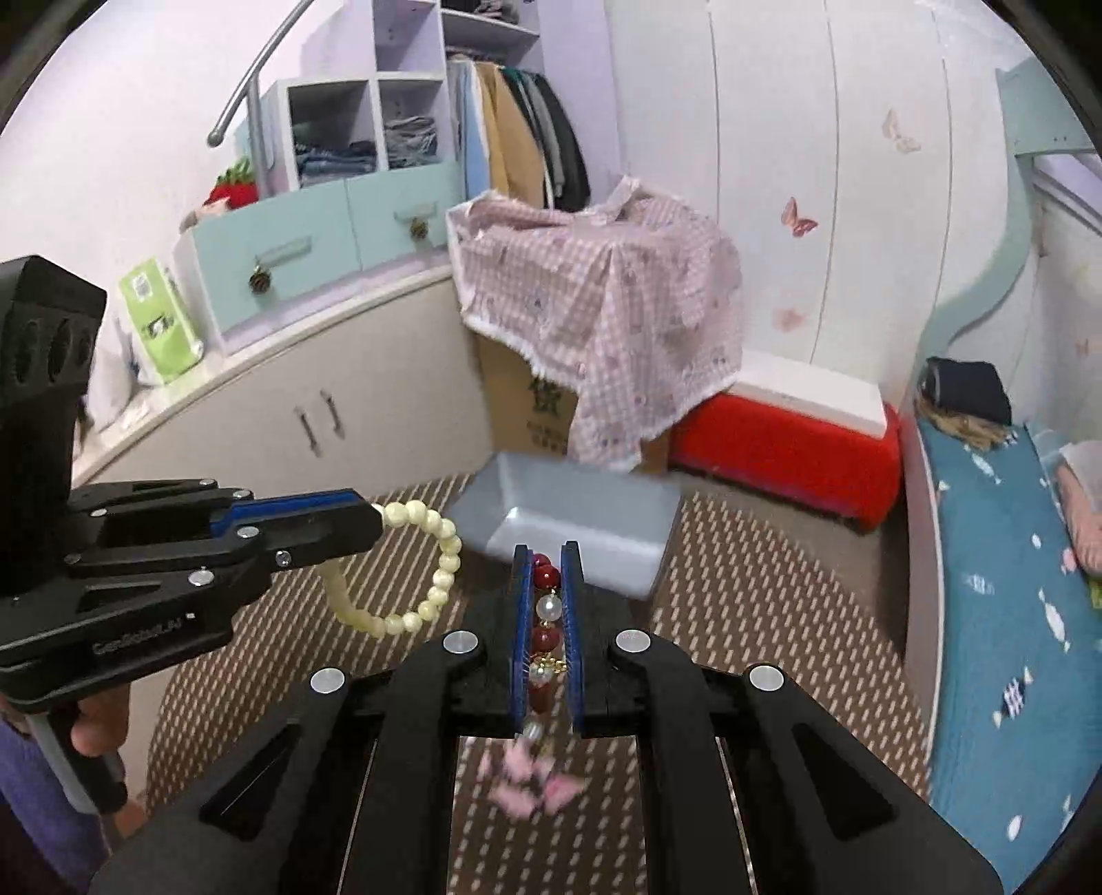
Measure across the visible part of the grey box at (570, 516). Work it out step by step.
Actual size ≈ 15.6 cm
Opposite edges: (466, 487), (666, 543)
Size in pixels = sqrt((666 - 466)^2 + (543 - 487)^2) = 208 px
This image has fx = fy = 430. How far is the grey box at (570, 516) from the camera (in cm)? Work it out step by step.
Depth = focal length * actual size / size in pixels = 430 * 15.6 / 208 = 32.2 cm
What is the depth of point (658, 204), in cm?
113.8
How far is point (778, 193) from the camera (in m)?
1.017
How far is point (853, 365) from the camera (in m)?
1.170
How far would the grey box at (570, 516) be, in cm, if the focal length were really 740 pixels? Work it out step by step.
Depth = focal length * actual size / size in pixels = 740 * 15.6 / 208 = 55.5 cm
